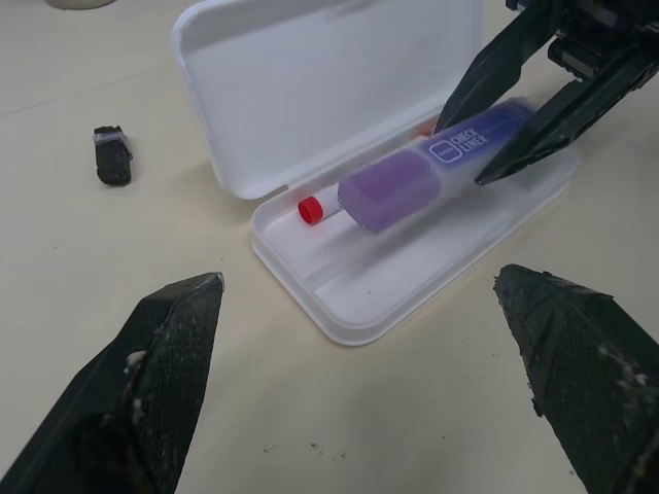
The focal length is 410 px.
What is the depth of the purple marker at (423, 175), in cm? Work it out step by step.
Actual size ≈ 2.6 cm
Edge pixels: (409, 145), (435, 202)
Apparent size = √((435 − 409)² + (202 − 145)²) = 63 px
Depth = focal length × actual size ÷ apparent size = 410 × 2.6 ÷ 63 = 16.9 cm
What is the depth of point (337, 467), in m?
0.15
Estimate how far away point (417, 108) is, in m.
0.25
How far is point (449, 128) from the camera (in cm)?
17.8
